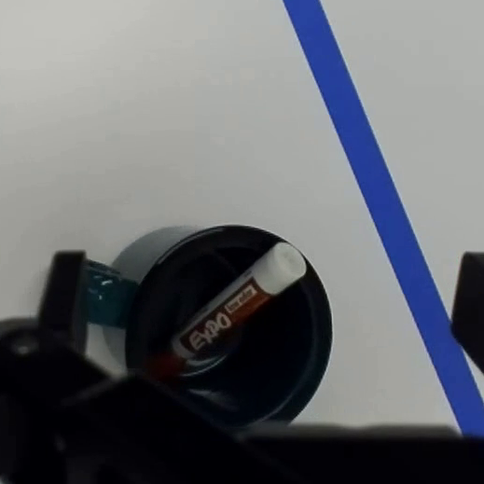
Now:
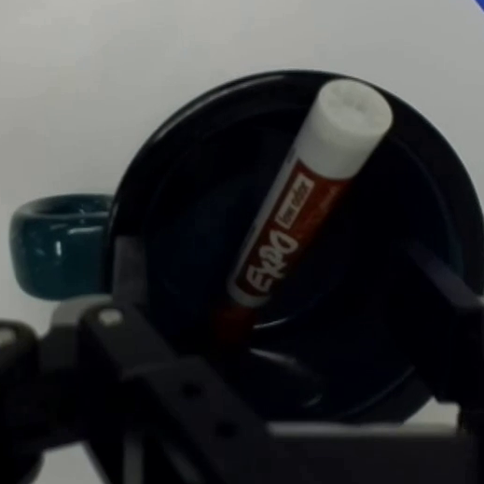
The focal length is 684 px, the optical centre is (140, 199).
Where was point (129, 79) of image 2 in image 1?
[159, 197]
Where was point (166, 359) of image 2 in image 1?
on the gripper
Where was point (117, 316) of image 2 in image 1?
on the gripper
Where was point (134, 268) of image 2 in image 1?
on the gripper
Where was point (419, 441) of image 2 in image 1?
on the gripper
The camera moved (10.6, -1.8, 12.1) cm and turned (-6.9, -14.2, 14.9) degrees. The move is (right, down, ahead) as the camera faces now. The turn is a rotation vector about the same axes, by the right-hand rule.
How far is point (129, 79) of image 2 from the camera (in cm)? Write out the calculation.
Same point in image 1: (159, 197)
Lens distortion: small
Without the rotation = (159, 197) rotated by (6.9, 14.2, -14.9) degrees = (320, 85)
Parallax in x = 320 - 129 = 191 px
Pixels from centre = 320 - 140 = 180 px
Depth = (focal length * move right - pixels from centre * move ahead) / parallax = (684 * 10.6 - 180 * 12.1) / 191 = (7250.4 - 2178) / 191 = 5072.4 / 191 = 26.6 cm
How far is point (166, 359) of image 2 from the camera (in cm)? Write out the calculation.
Same point in image 1: it moves with the camera, so can't triangulate
Depth by eye: about 10.8 cm
